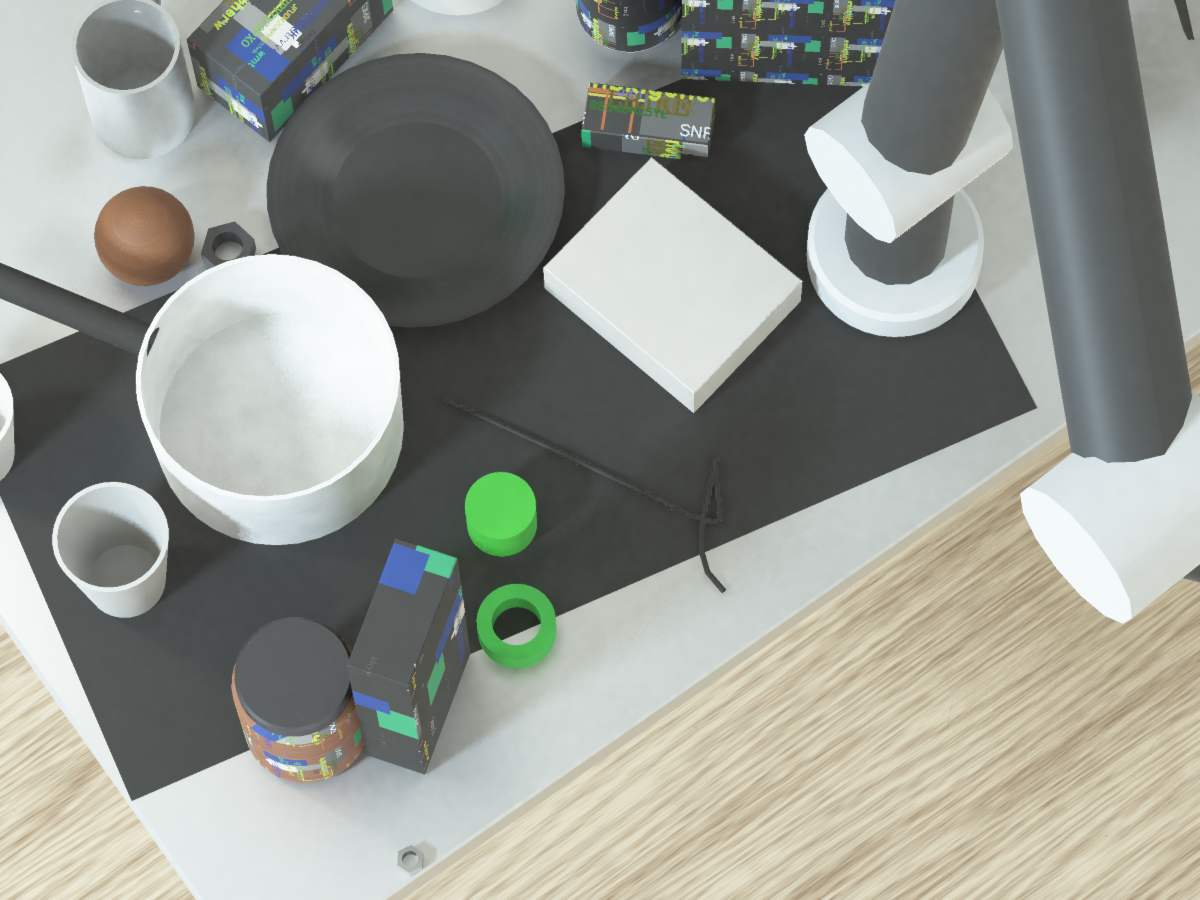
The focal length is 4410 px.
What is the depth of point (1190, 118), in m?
2.999
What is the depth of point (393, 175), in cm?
298.7
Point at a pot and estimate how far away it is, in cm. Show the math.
Location: (256, 391)
Opposite edges: (199, 275), (207, 524)
Apparent size = sqrt((207 - 199)**2 + (524 - 275)**2) = 249 px
Physical size ~ 16.2 cm
Distance from the camera = focal length * physical size / apparent size = 4410 * 16.2 / 249 = 286.9 cm
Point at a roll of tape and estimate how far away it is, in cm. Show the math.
Location: (511, 600)
Opposite edges: (517, 584), (517, 667)
Apparent size = 667 - 584 = 83 px
Physical size ~ 5.5 cm
Distance from the camera = focal length * physical size / apparent size = 4410 * 5.5 / 83 = 292.2 cm
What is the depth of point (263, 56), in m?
2.939
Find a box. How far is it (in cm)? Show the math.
Location: (672, 284)
Opposite edges: (593, 217), (752, 350)
Apparent size = sqrt((752 - 593)**2 + (350 - 217)**2) = 207 px
Physical size ~ 13.9 cm
Distance from the camera = focal length * physical size / apparent size = 4410 * 13.9 / 207 = 296.1 cm
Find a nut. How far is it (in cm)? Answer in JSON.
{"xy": [408, 852], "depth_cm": 282.4}
